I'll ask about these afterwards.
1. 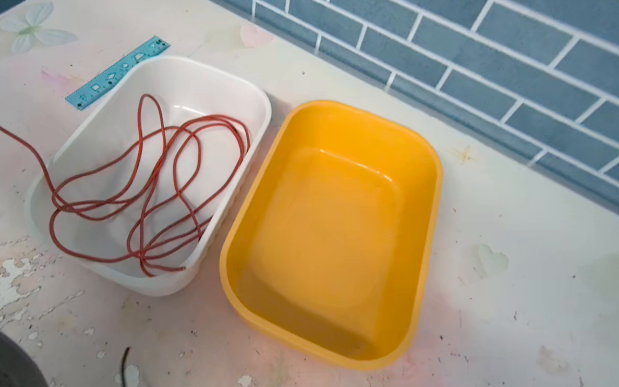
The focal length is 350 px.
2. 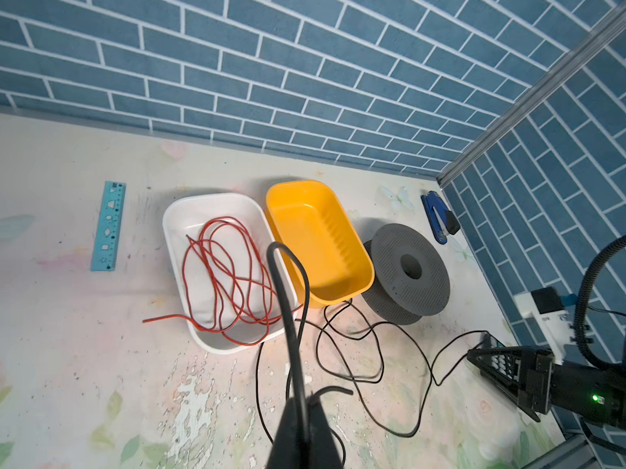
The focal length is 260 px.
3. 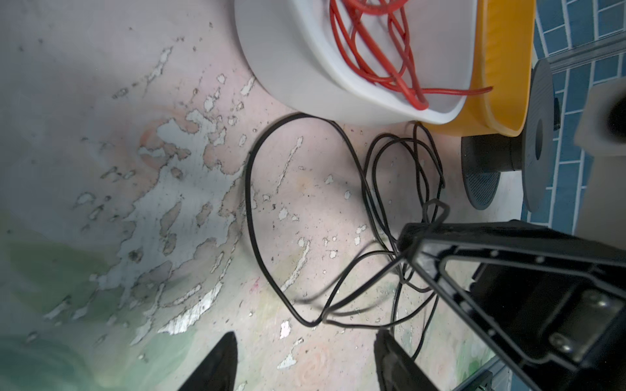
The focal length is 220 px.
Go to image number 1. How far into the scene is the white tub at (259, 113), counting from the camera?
39.5 centimetres

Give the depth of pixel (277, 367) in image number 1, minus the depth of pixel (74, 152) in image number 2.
-15.4 centimetres

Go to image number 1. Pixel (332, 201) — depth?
40.8 centimetres

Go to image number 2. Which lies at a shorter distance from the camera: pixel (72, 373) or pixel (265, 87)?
pixel (72, 373)

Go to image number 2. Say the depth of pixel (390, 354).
51.3 centimetres

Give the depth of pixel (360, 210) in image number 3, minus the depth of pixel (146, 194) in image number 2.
-27.3 centimetres

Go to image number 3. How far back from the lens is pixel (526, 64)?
25.6 centimetres

